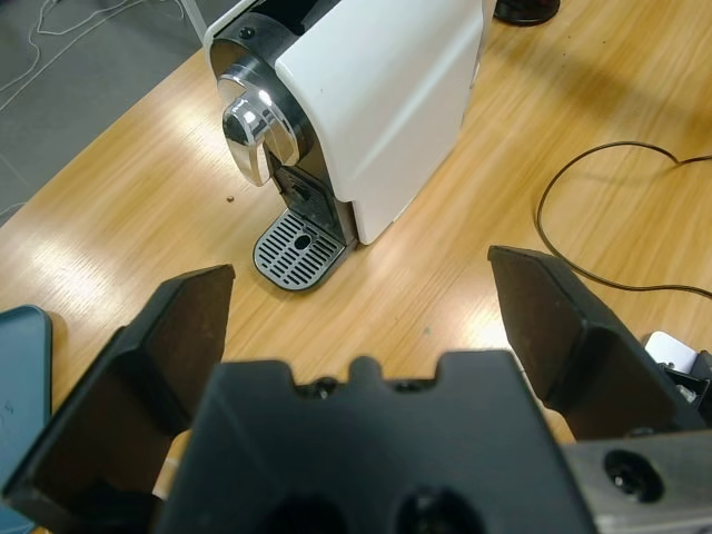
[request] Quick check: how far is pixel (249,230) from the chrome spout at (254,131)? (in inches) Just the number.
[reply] 7.8
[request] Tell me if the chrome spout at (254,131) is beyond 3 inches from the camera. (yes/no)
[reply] yes
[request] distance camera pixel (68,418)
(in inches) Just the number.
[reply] 2.3
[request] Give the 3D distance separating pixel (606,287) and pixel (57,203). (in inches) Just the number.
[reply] 26.1
